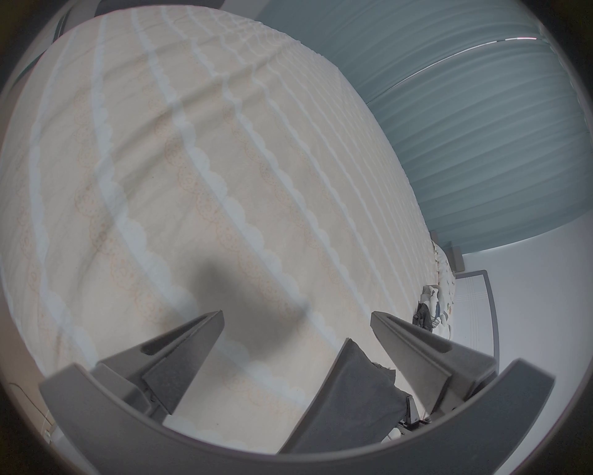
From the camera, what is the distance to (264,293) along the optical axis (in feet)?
0.439

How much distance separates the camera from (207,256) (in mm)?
111

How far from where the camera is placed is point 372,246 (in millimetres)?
284

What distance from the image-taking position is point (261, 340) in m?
0.120

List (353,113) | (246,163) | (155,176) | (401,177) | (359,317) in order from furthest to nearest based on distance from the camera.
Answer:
(401,177) → (353,113) → (359,317) → (246,163) → (155,176)

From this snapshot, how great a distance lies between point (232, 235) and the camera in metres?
0.128

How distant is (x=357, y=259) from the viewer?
24.0 cm

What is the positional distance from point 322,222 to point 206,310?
0.160 m

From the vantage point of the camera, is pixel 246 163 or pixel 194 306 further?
pixel 246 163

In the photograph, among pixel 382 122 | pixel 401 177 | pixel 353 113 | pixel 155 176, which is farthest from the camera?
pixel 382 122

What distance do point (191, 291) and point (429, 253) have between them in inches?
45.96

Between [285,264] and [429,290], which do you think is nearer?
[285,264]

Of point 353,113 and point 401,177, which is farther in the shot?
point 401,177

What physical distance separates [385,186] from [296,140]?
1.204 feet

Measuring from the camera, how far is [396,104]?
0.902 m

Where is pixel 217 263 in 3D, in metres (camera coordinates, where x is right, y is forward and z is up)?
(-0.060, 0.115, -0.020)

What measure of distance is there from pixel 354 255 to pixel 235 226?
18.0 cm

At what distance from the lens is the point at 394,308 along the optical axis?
305 mm

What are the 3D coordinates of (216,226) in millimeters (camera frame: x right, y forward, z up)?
(-64, 120, 9)

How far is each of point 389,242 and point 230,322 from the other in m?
0.371

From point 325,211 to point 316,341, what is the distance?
0.528 ft

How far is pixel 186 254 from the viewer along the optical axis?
101mm

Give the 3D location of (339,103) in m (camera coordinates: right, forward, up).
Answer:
(0.141, 0.413, 0.430)
